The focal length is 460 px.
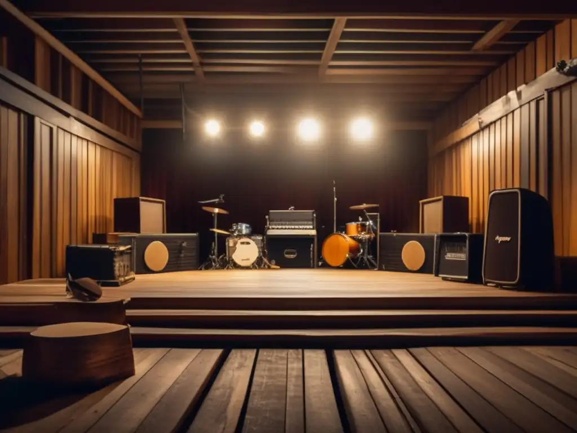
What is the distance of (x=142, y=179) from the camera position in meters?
8.83

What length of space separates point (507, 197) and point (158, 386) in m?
3.75

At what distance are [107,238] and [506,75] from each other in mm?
5921

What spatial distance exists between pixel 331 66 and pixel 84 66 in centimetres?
355

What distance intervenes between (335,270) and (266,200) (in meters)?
2.25

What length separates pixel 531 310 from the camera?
3754mm

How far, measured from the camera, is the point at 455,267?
17.9ft

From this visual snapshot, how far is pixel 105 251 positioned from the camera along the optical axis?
4793mm

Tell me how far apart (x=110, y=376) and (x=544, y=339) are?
9.65 ft

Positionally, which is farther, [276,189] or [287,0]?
[276,189]

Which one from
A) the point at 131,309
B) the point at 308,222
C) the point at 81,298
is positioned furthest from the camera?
the point at 308,222

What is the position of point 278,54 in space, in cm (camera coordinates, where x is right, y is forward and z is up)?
(-14, 654, 230)

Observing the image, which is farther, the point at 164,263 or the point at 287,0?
the point at 164,263

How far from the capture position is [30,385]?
2.35m

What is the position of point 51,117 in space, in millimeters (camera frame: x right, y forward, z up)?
(-2900, 5625, 1210)

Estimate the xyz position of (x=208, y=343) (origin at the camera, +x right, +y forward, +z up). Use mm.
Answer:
(-573, 3279, -903)

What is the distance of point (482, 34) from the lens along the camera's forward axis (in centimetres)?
567

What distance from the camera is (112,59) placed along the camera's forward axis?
21.4ft

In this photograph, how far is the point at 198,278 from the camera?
5758 millimetres

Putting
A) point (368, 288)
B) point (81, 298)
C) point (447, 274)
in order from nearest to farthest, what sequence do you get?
1. point (81, 298)
2. point (368, 288)
3. point (447, 274)

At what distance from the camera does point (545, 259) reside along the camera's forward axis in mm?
4332

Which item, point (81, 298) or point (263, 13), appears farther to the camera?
point (263, 13)

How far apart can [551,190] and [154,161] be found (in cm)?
667
